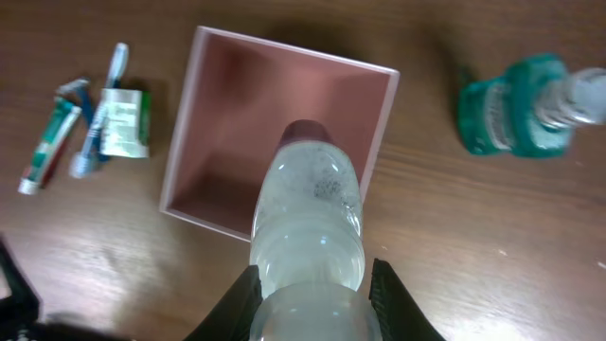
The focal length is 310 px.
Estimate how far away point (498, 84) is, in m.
0.259
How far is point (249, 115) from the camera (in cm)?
39.0
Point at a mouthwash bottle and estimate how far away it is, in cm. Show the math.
Location: (525, 108)
Endpoints: (531, 57), (531, 156)
Span in the image = 156 − 57 = 99 px
Physical span ≈ 7.2 cm
Distance from the camera = focal length × physical span ÷ span in the image = 310 × 7.2 ÷ 99 = 22.5 cm
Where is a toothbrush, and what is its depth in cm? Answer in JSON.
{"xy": [82, 160], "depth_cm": 42.4}
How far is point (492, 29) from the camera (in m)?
0.336
